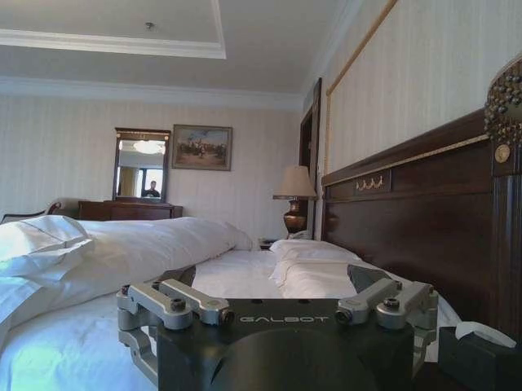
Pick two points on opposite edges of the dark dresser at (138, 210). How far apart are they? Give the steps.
Real size: about 119.9 cm
Edges: (79, 210), (182, 210)
Apparent size = 182 - 79 = 103 px
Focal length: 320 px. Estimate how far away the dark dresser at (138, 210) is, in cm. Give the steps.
Distance = focal length * real size / apparent size = 320 * 119.9 / 103 = 372.5 cm
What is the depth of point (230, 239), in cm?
209.0
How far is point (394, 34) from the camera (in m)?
1.535
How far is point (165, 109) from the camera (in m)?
4.308
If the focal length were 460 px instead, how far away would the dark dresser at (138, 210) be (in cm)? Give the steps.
Distance = focal length * real size / apparent size = 460 * 119.9 / 103 = 535.5 cm
